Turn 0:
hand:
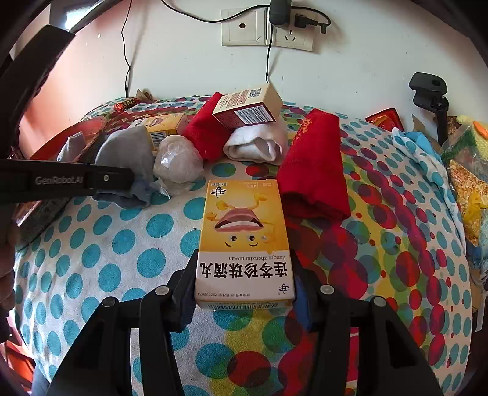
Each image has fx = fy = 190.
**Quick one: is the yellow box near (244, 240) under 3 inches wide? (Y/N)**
Y.

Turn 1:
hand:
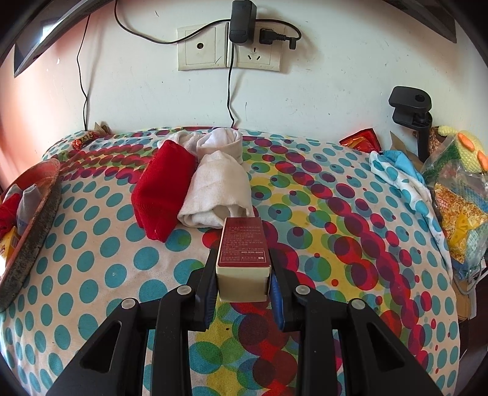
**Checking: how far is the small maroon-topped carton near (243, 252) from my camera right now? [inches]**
4.0

